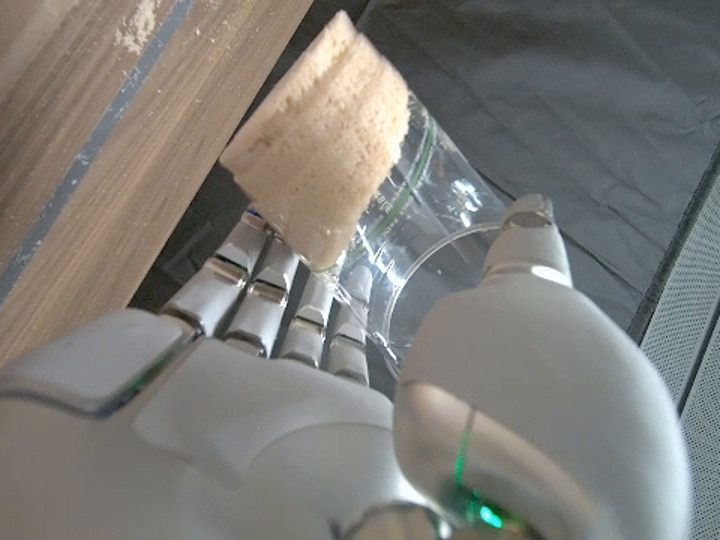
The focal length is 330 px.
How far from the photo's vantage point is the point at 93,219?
0.266 meters

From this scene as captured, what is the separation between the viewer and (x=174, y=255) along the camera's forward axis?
0.497m

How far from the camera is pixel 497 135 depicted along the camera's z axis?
0.637 meters

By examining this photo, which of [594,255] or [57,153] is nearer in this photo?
[57,153]

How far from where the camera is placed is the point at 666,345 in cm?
117.4

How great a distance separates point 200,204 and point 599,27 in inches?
31.61

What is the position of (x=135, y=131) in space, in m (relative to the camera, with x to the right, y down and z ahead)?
(-0.181, -0.103, 0.260)

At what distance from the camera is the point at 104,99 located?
210mm

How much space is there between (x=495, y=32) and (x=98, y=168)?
67.2 centimetres

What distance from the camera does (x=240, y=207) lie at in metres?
0.523

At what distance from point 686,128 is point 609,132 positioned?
192 mm

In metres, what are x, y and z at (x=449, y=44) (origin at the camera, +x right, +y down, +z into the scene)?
(0.153, -0.365, 0.610)

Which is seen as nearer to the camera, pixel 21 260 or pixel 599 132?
pixel 21 260

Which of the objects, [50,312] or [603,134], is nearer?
[50,312]

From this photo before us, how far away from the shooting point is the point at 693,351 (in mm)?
1192

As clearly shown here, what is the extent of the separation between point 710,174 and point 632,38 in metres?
0.318

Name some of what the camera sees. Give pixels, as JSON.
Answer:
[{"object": "sugar cup", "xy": [348, 167]}]

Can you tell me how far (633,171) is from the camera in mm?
718
